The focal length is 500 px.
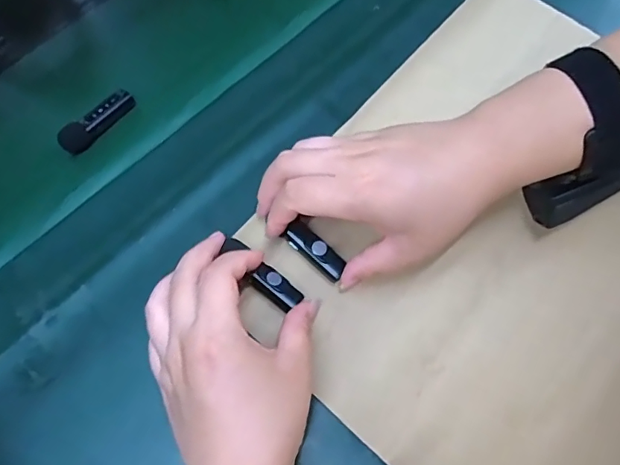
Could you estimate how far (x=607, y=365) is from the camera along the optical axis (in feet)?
1.04

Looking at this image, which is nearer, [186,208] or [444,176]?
[444,176]

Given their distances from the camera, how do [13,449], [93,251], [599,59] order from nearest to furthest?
[599,59]
[13,449]
[93,251]

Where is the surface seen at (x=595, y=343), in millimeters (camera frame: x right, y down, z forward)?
(181, 70, 321)

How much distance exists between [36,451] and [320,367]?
7.02 inches

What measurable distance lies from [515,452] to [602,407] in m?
0.06

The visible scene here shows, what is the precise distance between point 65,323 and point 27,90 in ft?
0.71

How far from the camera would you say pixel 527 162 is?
0.885 feet

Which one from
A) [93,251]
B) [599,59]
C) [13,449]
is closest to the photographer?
[599,59]

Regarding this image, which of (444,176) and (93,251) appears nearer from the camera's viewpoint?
(444,176)

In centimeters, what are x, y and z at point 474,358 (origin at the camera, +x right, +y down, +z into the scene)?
(10.3, 7.9, 31.9)

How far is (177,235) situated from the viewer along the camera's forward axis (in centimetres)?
34.9

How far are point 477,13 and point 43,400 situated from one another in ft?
1.39

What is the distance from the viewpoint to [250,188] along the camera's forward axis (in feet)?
1.21

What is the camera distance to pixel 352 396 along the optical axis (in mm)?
311

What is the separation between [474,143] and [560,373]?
0.512 feet

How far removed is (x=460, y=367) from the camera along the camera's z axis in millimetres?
317

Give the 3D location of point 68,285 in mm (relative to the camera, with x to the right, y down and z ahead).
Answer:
(-164, 35, 336)

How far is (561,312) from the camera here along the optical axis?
0.33 m

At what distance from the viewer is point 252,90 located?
37.9cm

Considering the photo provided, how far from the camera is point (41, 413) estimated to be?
0.31 m

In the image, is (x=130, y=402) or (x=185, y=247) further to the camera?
(x=185, y=247)

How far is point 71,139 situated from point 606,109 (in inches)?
13.84
